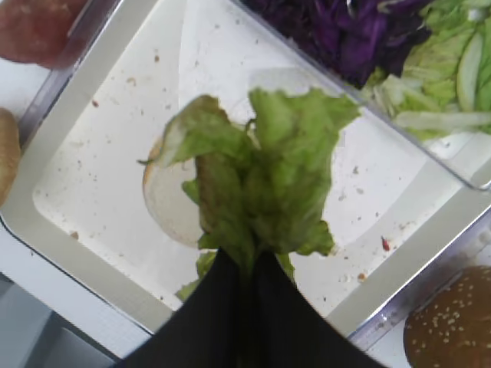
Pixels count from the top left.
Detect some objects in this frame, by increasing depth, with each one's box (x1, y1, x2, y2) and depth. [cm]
- sesame burger bun: [404, 266, 491, 368]; 22.0 cm
- shredded purple cabbage: [242, 0, 431, 87]; 22.0 cm
- sesame burger bun: [0, 108, 21, 206]; 22.2 cm
- clear plastic container: [232, 0, 491, 190]; 24.8 cm
- sesame burger bun: [143, 137, 203, 248]; 25.9 cm
- white tray: [2, 0, 463, 334]; 28.0 cm

